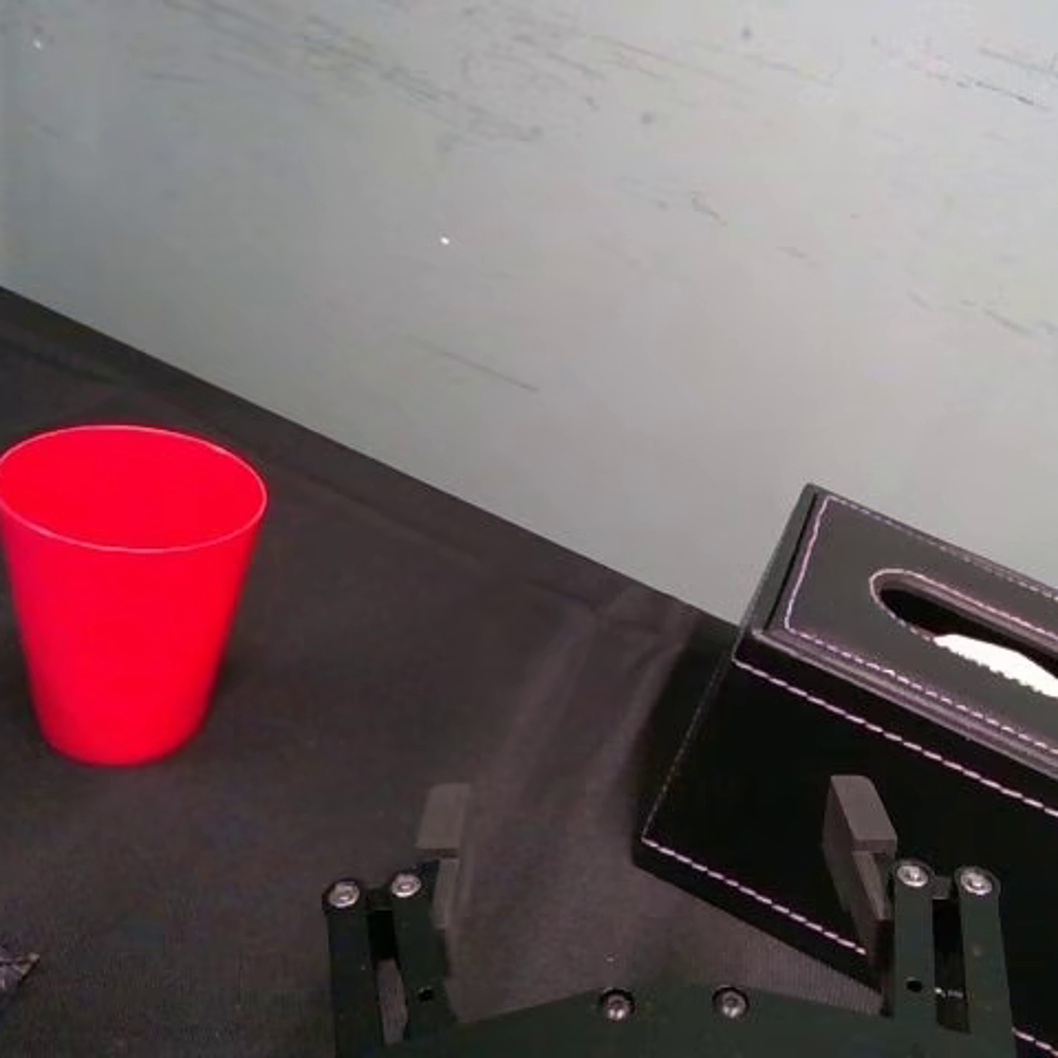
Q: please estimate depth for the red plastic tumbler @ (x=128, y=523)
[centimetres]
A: 26
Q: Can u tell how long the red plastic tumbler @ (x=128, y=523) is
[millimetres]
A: 93
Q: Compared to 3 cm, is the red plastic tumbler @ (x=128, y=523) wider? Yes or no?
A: Yes
